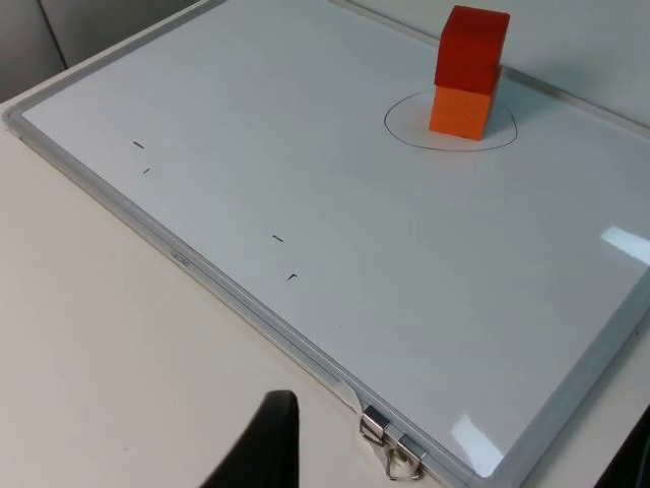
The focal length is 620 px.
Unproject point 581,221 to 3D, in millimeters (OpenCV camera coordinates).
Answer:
(208, -28, 514)

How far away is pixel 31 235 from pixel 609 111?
54.2 cm

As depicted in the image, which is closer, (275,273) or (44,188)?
(275,273)

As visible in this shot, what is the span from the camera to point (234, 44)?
0.701 meters

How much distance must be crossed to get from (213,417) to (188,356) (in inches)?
2.10

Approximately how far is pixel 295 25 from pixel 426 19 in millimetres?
152

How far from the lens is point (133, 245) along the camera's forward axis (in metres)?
0.523

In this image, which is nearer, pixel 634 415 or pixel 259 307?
pixel 634 415

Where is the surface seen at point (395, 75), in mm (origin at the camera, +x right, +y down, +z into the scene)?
(70, -186, 649)

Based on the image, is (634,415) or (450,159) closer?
(634,415)

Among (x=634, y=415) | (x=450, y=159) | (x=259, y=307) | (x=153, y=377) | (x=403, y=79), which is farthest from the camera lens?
(x=403, y=79)

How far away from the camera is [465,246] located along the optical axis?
19.72 inches

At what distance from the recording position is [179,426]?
41.9cm

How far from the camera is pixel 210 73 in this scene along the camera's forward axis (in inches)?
26.23

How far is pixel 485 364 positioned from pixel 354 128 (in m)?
0.271

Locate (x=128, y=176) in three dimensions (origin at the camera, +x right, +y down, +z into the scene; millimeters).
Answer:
(-182, -72, 570)

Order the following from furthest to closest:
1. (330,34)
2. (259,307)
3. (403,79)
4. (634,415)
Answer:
(330,34) → (403,79) → (259,307) → (634,415)

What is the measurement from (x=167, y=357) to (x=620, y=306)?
33.3 cm

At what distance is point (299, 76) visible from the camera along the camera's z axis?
2.154ft

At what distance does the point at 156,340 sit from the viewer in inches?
18.22

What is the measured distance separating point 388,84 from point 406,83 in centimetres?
1.9

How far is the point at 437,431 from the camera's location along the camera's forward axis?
404 mm

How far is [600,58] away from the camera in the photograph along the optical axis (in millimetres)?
662
